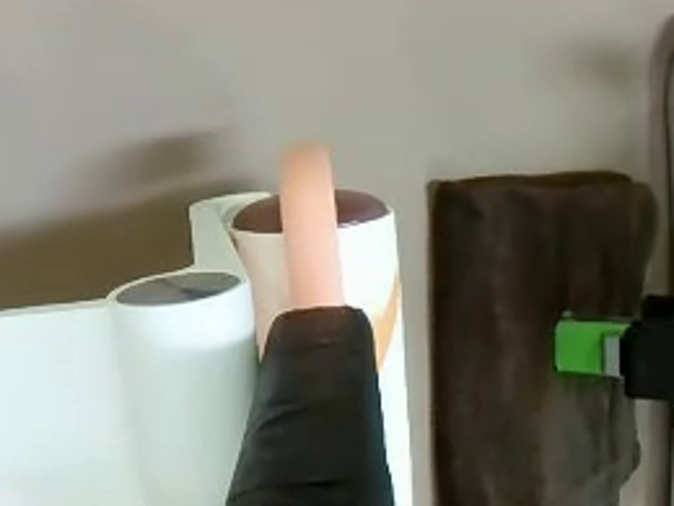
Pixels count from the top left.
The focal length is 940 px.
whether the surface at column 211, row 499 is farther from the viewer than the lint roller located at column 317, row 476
yes
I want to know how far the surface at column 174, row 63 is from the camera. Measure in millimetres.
255 mm
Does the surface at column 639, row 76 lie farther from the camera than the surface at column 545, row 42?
yes
